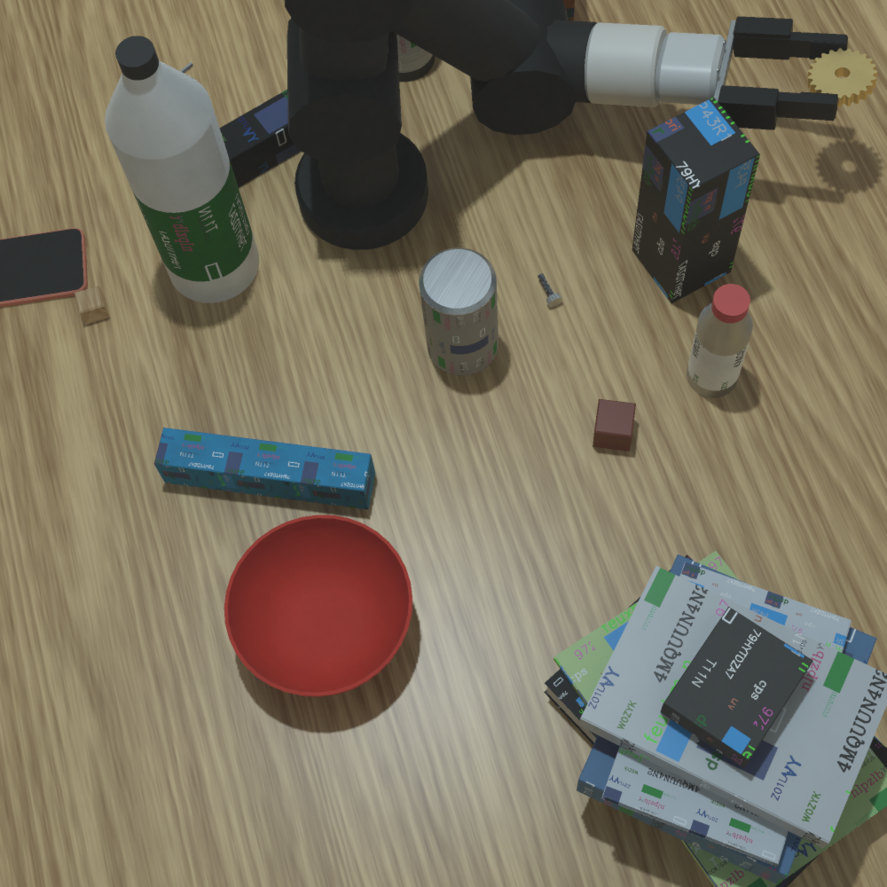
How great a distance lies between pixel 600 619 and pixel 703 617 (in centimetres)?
14.5

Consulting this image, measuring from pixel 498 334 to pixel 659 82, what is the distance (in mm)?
269

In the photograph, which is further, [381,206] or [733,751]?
[381,206]

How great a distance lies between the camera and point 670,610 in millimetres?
1110

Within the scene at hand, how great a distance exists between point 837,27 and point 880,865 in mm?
825

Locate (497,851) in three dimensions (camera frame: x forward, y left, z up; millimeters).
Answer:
(1162, -43, -325)

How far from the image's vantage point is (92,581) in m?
1.273

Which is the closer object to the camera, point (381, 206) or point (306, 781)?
point (306, 781)

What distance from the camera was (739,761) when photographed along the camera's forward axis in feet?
3.446

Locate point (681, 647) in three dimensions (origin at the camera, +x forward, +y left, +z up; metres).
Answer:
(1.098, -0.179, -0.153)

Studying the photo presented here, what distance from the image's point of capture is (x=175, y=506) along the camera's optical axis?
1297 millimetres

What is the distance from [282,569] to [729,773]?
416 millimetres

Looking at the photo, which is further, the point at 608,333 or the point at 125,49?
the point at 608,333

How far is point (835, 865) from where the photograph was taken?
1.144 m

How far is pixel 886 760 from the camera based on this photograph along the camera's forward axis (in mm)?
1145

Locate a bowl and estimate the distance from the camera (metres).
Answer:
[318,605], 1.249 metres

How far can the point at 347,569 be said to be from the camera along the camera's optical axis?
1.254 m

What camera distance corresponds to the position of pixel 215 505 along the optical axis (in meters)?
1.296

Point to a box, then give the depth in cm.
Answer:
(693, 199), 119.9 cm
